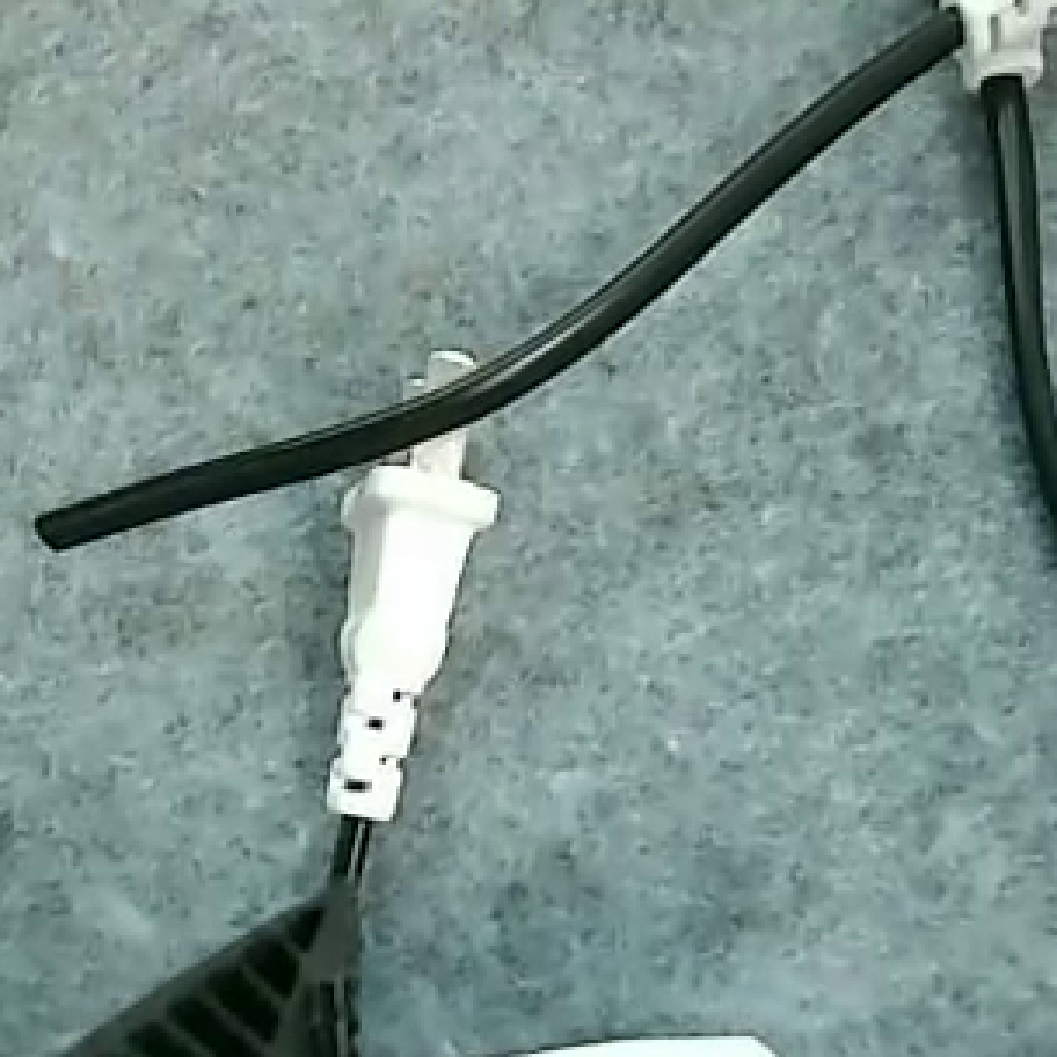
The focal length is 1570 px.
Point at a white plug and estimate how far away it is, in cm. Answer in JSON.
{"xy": [418, 512], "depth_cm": 17.1}
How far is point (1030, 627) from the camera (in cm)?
17.7
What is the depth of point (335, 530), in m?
0.193
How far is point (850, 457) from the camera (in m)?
0.185
